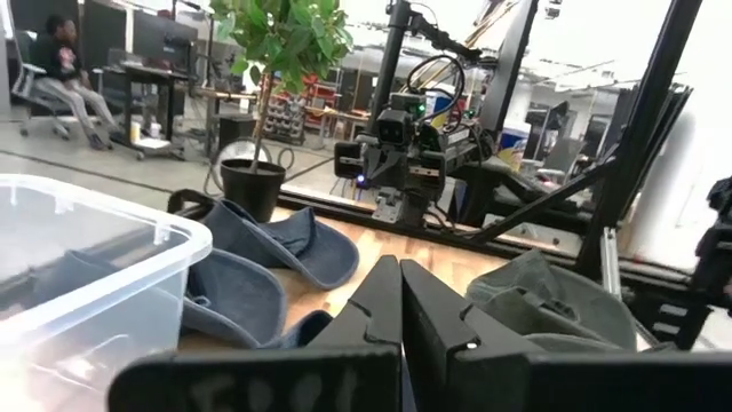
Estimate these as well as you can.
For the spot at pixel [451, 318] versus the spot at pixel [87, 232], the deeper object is the spot at pixel [87, 232].
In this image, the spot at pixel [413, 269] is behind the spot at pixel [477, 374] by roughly 1.7 inches.
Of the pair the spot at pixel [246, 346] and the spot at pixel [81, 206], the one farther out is the spot at pixel [246, 346].
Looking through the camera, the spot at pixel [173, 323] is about 9.7 inches away.
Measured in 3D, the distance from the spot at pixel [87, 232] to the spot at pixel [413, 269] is 11.4 inches.
